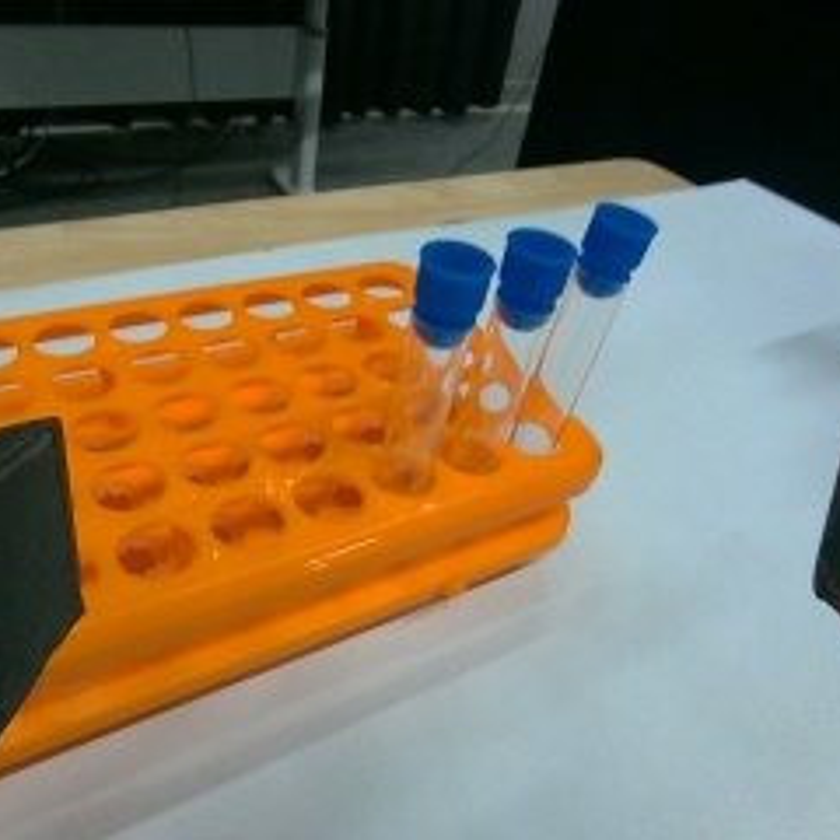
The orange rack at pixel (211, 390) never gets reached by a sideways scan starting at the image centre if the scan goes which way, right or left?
right
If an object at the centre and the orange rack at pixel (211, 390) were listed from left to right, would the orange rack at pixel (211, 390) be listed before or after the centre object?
before
